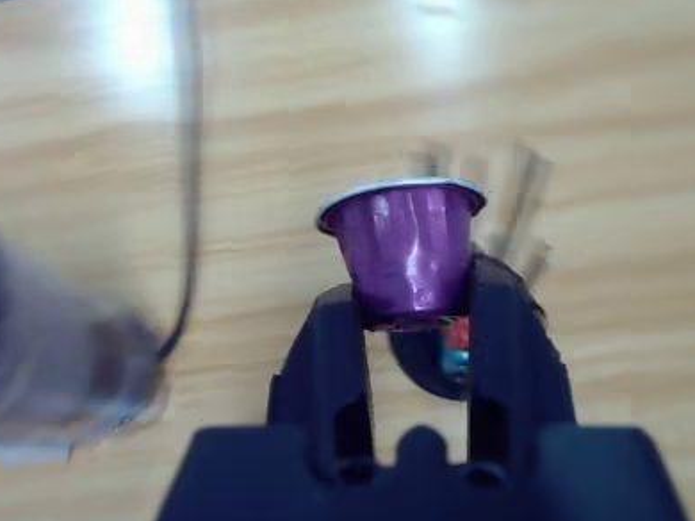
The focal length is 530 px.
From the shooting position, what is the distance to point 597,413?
346 mm

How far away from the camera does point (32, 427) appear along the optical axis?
0.976 ft

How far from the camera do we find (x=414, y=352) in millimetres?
372

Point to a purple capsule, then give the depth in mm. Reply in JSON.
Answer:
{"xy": [407, 247], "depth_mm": 108}

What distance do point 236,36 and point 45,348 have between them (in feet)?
1.081

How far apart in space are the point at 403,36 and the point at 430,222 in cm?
41.0

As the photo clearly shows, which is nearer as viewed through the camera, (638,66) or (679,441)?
(679,441)

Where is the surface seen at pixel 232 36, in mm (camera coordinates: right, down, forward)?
(-98, -193, 495)

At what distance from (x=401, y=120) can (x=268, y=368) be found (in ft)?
0.742

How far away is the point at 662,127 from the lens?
41.2cm

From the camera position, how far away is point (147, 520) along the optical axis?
1.193 ft

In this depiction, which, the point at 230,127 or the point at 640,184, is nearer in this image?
the point at 640,184

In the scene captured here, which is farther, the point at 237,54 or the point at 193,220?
the point at 237,54

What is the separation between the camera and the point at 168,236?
0.437 metres

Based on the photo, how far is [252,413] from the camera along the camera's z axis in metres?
0.379

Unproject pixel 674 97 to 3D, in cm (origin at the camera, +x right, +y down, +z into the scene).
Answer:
(27.1, -13.6, 42.0)

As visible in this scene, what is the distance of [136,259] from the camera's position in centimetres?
43.3

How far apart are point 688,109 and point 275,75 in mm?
346
